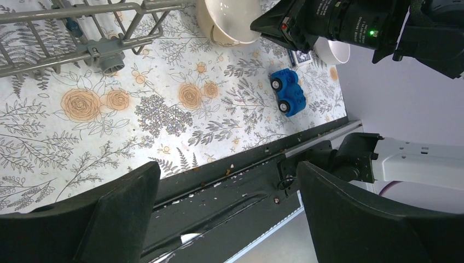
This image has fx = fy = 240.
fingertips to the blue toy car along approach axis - 302 millimetres
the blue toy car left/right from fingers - right 103 millimetres
